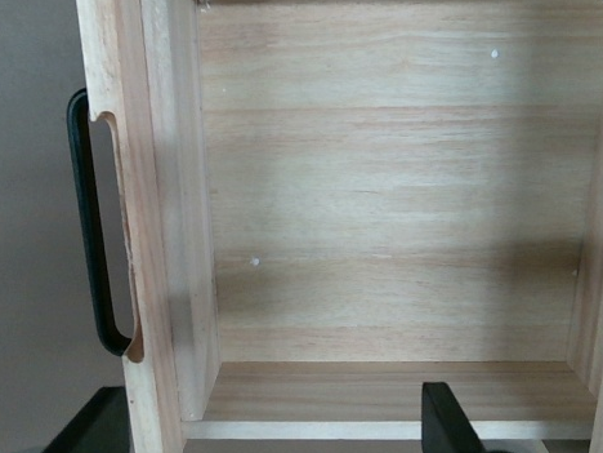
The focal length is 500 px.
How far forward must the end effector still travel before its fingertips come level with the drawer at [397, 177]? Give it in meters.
0.182 m
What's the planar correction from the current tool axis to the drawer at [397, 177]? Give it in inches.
right: 2.8 in; up: 1.7 in
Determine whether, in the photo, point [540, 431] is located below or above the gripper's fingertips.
below
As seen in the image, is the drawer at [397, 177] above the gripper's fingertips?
yes
